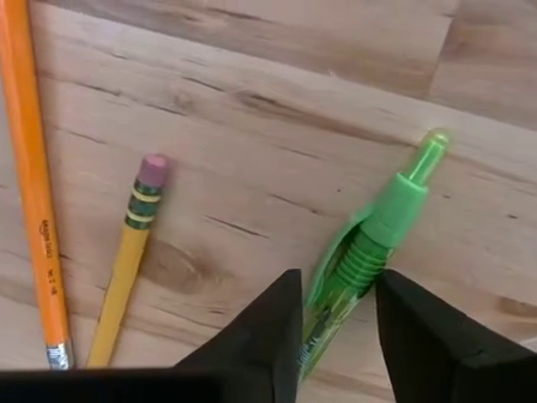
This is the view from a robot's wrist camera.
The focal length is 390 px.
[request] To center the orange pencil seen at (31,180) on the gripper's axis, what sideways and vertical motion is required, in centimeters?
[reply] left: 7 centimetres / up: 3 centimetres
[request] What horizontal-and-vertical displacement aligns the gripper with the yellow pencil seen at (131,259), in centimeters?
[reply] left: 5 centimetres / up: 1 centimetre
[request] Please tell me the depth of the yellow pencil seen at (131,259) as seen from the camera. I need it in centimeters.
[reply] 9 centimetres
